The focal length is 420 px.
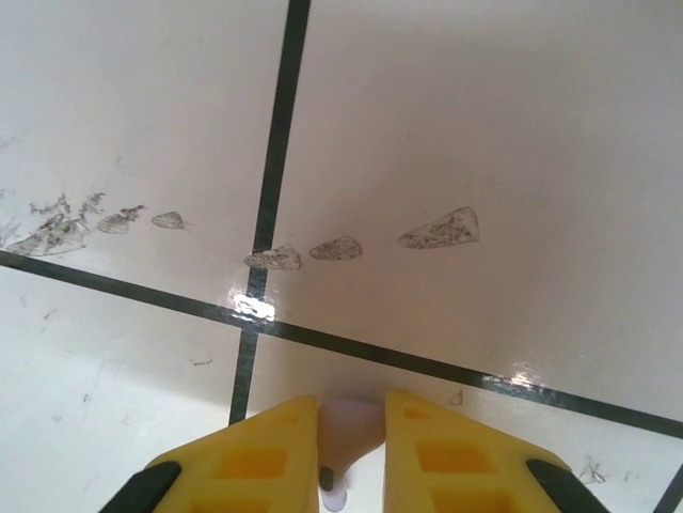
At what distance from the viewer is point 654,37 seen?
0.067m

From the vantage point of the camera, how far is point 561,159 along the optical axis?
0.245ft

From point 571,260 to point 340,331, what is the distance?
0.157 ft

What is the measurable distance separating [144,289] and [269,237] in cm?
3.3

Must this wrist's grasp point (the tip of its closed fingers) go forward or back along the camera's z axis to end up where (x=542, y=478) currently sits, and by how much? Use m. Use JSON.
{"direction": "back", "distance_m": 0.034}

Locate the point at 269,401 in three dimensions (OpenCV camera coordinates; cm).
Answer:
(-1.7, 3.3, 9.9)

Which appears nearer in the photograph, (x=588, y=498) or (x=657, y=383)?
(x=588, y=498)

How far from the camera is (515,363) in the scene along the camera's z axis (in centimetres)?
8.8

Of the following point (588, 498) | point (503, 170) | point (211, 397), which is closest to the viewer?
point (588, 498)

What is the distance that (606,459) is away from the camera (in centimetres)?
9.2

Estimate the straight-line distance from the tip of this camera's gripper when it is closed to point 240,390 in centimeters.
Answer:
2.7

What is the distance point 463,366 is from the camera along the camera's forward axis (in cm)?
9.0

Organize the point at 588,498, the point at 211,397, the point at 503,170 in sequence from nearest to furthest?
the point at 588,498, the point at 503,170, the point at 211,397

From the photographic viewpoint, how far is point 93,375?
10.4cm

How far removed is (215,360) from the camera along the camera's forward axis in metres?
0.098

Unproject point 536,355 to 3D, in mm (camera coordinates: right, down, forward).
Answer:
(40, 20, 87)

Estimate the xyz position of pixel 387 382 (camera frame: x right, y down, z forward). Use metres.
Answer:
(0.010, 0.027, 0.094)

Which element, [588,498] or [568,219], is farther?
[568,219]

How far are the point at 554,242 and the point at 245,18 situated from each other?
0.070 m

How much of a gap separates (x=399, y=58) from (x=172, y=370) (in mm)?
84

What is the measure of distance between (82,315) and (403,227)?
7.8 cm

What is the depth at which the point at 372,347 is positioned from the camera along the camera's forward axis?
0.300ft

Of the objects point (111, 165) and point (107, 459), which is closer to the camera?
point (111, 165)

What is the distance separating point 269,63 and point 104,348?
0.077m

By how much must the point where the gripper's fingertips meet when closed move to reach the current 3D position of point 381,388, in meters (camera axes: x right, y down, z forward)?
(0.007, -0.006, 0.001)

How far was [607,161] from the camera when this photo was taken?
0.074 meters

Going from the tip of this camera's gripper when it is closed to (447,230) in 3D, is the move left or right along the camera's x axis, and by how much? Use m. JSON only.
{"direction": "right", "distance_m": 0.018}
